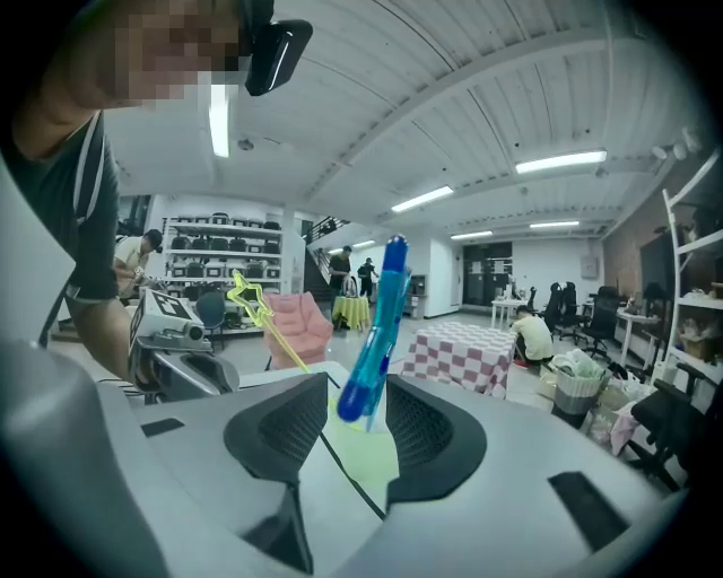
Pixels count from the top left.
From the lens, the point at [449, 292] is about 5.11 m away.
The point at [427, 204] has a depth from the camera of 3.42 m.
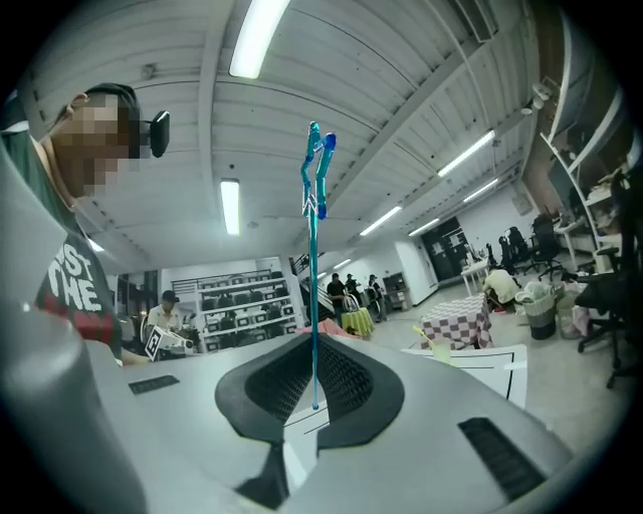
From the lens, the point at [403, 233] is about 5.33 m away.
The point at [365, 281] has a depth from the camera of 5.75 m.
